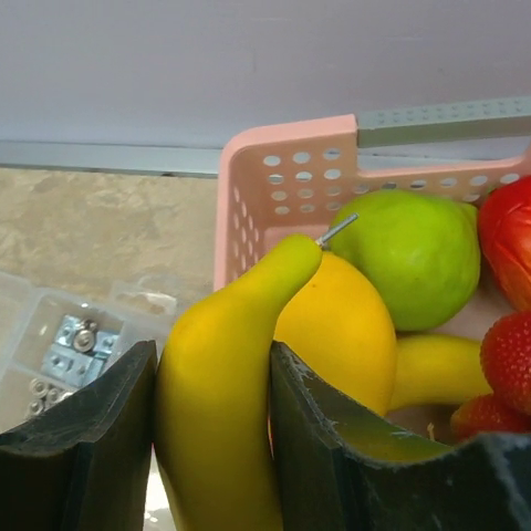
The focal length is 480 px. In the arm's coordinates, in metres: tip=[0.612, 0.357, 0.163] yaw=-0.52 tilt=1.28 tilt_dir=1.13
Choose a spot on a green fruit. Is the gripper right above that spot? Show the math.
Green fruit: pixel (412, 254)
Where the gripper would land: (214, 357)
Gap right in the image ~ 0.074 m
Gap up in the image ~ 0.056 m
Image right, in the arm's axes = (cos(yaw), sin(yaw)) = (cos(-0.52), sin(-0.52)) = (0.868, -0.497)
Image up, in the arm's axes = (-sin(yaw), cos(yaw)) = (0.497, 0.868)
Move = gap right * image right + gap up * image up = 0.074 * (0.868, -0.497) + 0.056 * (0.497, 0.868) = (0.092, 0.012) m
Target = tip + move = (0.612, 0.357) + (0.092, 0.012) = (0.704, 0.369) m
Distance to move = sqrt(0.092**2 + 0.012**2) = 0.093 m
Lined up (within 0.02 m)? 0.093 >= 0.02, so no
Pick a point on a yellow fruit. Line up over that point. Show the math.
Yellow fruit: pixel (341, 333)
Where the gripper would land: (214, 357)
Gap right in the image ~ 0.040 m
Gap up in the image ~ 0.018 m
Image right, in the arm's axes = (cos(yaw), sin(yaw)) = (cos(-0.52), sin(-0.52)) = (0.868, -0.497)
Image up, in the arm's axes = (-sin(yaw), cos(yaw)) = (0.497, 0.868)
Move = gap right * image right + gap up * image up = 0.040 * (0.868, -0.497) + 0.018 * (0.497, 0.868) = (0.044, -0.004) m
Target = tip + move = (0.612, 0.357) + (0.044, -0.004) = (0.656, 0.353) m
Distance to move = sqrt(0.044**2 + (-0.004)**2) = 0.044 m
Lined up before the move (within 0.02 m)? 0.044 >= 0.02, so no
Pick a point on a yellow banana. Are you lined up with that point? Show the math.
Yellow banana: pixel (218, 420)
Where the gripper would land: (214, 357)
Gap right in the image ~ 0.008 m
Gap up in the image ~ -0.023 m
Image right, in the arm's axes = (cos(yaw), sin(yaw)) = (cos(-0.52), sin(-0.52)) = (0.868, -0.497)
Image up, in the arm's axes = (-sin(yaw), cos(yaw)) = (0.497, 0.868)
Move = gap right * image right + gap up * image up = 0.008 * (0.868, -0.497) + (-0.023) * (0.497, 0.868) = (-0.004, -0.024) m
Target = tip + move = (0.612, 0.357) + (-0.004, -0.024) = (0.608, 0.333) m
Distance to move = sqrt((-0.004)**2 + (-0.024)**2) = 0.024 m
Lined up (within 0.02 m)? 0.024 >= 0.02, so no
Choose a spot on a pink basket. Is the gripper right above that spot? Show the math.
Pink basket: pixel (450, 116)
Where the gripper would land: (214, 357)
Gap right in the image ~ 0.099 m
Gap up in the image ~ 0.115 m
Image right, in the arm's axes = (cos(yaw), sin(yaw)) = (cos(-0.52), sin(-0.52)) = (0.868, -0.497)
Image up, in the arm's axes = (-sin(yaw), cos(yaw)) = (0.497, 0.868)
Move = gap right * image right + gap up * image up = 0.099 * (0.868, -0.497) + 0.115 * (0.497, 0.868) = (0.143, 0.051) m
Target = tip + move = (0.612, 0.357) + (0.143, 0.051) = (0.755, 0.408) m
Distance to move = sqrt(0.143**2 + 0.051**2) = 0.152 m
Lined up (within 0.02 m)? 0.152 >= 0.02, so no
